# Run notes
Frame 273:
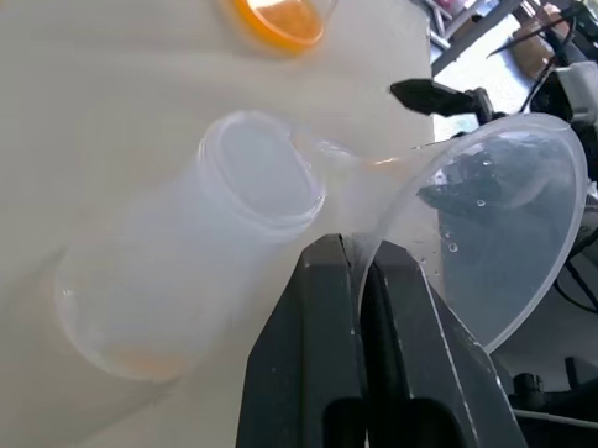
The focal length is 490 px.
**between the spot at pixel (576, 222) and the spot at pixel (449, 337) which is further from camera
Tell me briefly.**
Farther: the spot at pixel (576, 222)

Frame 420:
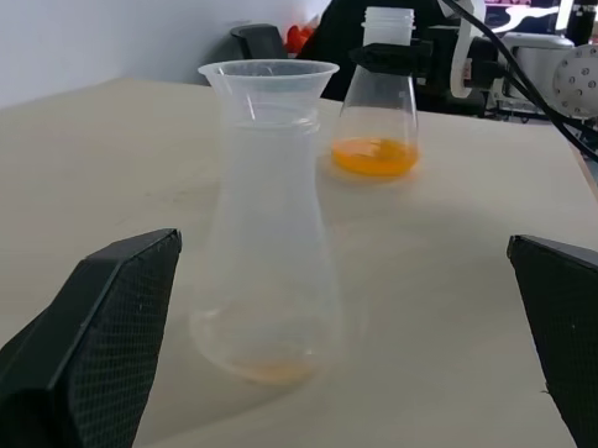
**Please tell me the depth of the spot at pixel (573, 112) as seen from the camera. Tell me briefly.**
Close to 375 mm.

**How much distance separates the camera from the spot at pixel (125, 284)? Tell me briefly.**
Looks like 73 mm.

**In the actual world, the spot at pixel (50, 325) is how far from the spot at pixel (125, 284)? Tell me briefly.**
That's roughly 12 mm.

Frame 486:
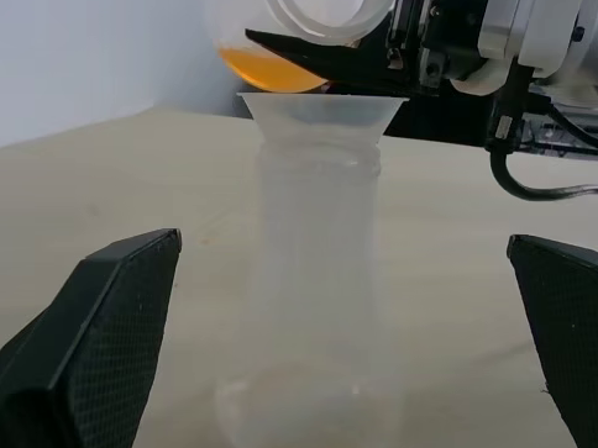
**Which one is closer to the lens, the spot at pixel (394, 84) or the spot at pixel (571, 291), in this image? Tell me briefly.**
The spot at pixel (571, 291) is closer to the camera.

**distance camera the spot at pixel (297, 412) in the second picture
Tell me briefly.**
Estimated at 221 mm.

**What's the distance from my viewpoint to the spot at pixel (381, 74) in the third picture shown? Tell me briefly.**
Looks like 218 mm.

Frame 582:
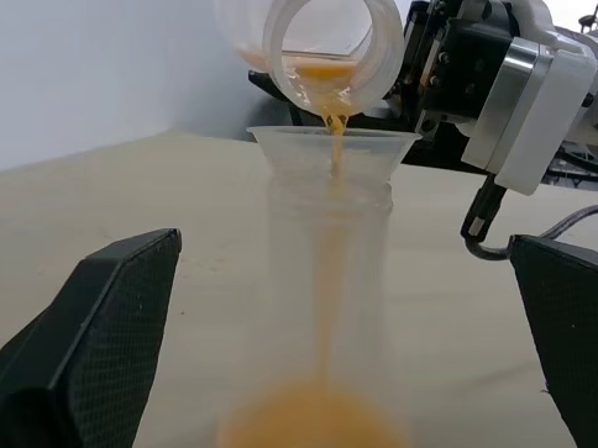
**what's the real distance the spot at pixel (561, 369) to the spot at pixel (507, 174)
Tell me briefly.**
About 111 mm apart.

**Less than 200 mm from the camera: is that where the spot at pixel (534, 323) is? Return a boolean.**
true

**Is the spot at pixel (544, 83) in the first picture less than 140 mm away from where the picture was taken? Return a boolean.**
false

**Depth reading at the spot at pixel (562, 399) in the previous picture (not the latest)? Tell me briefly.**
80 mm from the camera.

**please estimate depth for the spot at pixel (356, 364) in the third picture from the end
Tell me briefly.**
Roughly 248 mm from the viewpoint.

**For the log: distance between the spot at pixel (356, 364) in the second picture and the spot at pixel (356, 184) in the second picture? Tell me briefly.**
approx 245 mm

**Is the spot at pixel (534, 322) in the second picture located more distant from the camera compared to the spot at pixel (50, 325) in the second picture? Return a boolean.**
true

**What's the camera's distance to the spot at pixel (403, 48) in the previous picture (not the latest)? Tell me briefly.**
It's 209 mm away.

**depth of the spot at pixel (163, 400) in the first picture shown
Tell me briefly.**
About 217 mm from the camera.

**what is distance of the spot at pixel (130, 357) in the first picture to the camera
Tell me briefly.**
Estimated at 217 mm.

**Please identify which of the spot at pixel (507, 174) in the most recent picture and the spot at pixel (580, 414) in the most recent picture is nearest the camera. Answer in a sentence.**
The closer one is the spot at pixel (580, 414) in the most recent picture.

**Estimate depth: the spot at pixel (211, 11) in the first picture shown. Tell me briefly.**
I'd estimate 373 mm.

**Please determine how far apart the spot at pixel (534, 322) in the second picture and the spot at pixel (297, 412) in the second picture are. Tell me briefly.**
153 mm

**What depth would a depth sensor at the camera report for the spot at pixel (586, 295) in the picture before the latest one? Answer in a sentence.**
The spot at pixel (586, 295) in the picture before the latest one sits about 74 mm away.

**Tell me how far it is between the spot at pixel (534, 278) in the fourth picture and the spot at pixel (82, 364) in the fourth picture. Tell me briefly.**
Estimated: 78 mm.

